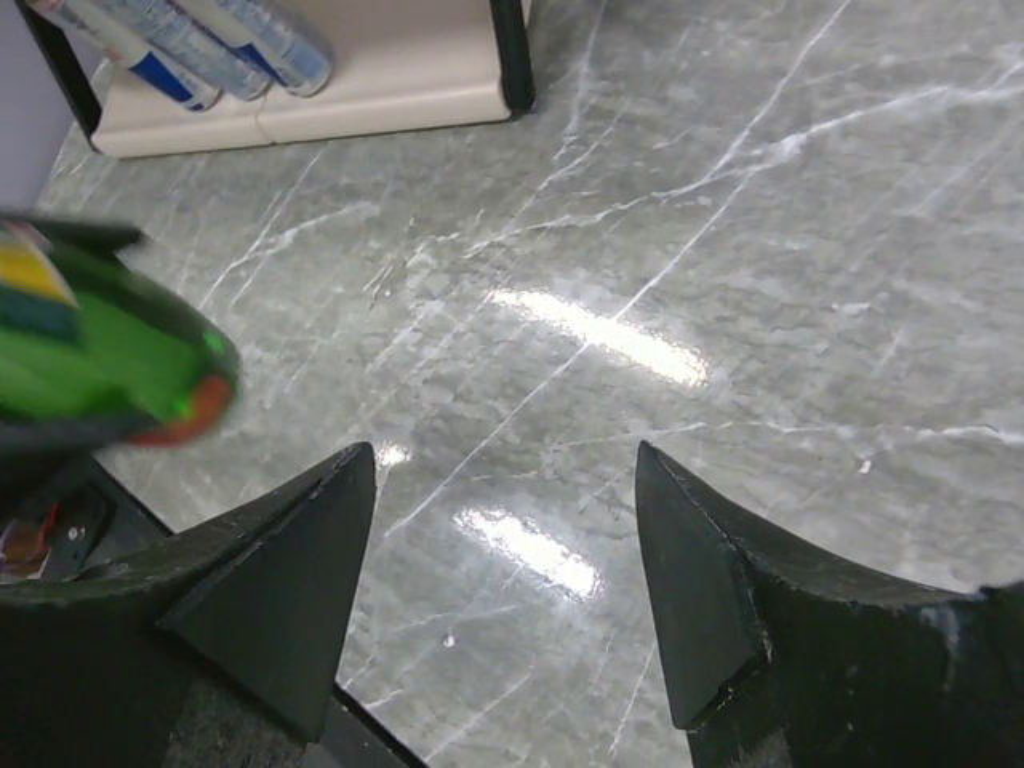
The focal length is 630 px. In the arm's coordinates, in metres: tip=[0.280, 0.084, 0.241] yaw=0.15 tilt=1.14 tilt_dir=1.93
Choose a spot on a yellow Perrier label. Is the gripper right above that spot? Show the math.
Yellow Perrier label: pixel (37, 300)
Going straight down, the gripper lands at: (687, 493)
Error right in the image: about -0.148 m
Error up in the image: about 0.053 m
Image right, in the arm's axes = (cos(yaw), sin(yaw)) = (cos(0.15), sin(0.15)) = (0.989, 0.149)
Image up, in the arm's axes = (-sin(yaw), cos(yaw)) = (-0.149, 0.989)
Move = error right * image right + error up * image up = -0.148 * (0.989, 0.149) + 0.053 * (-0.149, 0.989) = (-0.154, 0.030) m
Target = tip + move = (0.280, 0.084) + (-0.154, 0.030) = (0.126, 0.114) m
Distance to move = sqrt((-0.154)^2 + 0.030^2) = 0.157 m
Lined up (within 0.02 m)? 0.157 >= 0.02, so no
